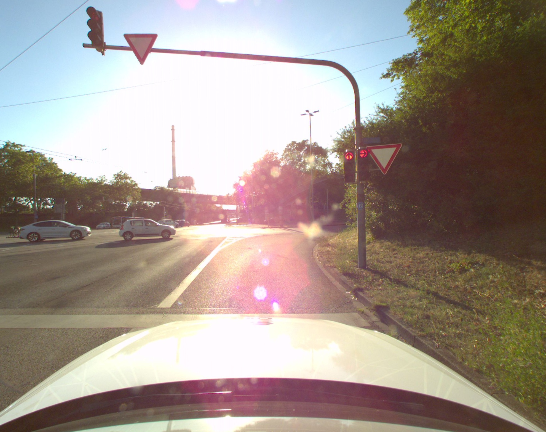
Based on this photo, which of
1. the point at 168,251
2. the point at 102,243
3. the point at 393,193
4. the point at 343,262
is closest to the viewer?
the point at 343,262

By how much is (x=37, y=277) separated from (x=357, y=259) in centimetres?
860

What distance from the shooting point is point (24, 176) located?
49.8 meters

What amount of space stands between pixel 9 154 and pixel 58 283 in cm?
6596

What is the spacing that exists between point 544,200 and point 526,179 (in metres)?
0.65

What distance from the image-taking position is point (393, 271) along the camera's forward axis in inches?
262

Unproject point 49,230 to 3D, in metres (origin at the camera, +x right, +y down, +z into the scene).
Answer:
(-17.15, 1.10, 18.82)

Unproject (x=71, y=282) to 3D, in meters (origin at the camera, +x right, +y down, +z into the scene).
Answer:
(-4.87, 1.58, 5.96)

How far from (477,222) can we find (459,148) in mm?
1985

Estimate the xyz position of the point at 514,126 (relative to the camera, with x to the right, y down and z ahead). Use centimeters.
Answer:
(581, -216, 716)

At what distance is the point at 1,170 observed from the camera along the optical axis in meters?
47.9

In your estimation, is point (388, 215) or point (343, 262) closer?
point (343, 262)

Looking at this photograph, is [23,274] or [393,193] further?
[393,193]

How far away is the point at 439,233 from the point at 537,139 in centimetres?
295

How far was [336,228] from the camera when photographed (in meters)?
29.5

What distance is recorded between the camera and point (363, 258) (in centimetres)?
828

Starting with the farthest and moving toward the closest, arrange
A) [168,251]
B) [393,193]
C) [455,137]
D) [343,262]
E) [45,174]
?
[45,174], [168,251], [393,193], [455,137], [343,262]

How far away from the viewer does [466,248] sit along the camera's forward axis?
6.74 meters

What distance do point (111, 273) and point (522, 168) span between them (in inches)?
426

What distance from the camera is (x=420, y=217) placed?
31.5 feet

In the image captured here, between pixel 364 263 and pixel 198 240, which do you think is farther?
pixel 198 240

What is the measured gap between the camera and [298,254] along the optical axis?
10.9m

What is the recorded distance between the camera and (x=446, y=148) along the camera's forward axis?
7.50 metres
